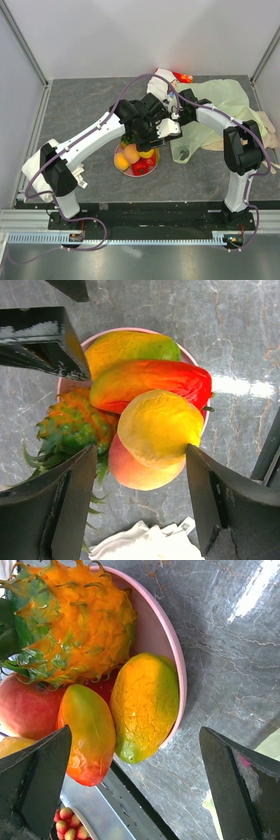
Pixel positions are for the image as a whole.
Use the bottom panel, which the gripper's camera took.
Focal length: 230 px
### Does the red-and-yellow mango near (x=87, y=735) sit beyond the 110 millimeters mark from the camera?
Yes.

### Does the yellow-green mango near (x=145, y=706) sit beyond the 100 millimeters mark from the camera?
Yes.

### Does the spot at pixel (x=118, y=701) sit beyond the 90 millimeters mark from the camera?
Yes.

### Does the spot at pixel (x=38, y=661) sit beyond the 80 millimeters mark from the camera?
Yes.

### Does the pineapple near (x=75, y=624) sit beyond the 300 millimeters mark from the camera?
No.

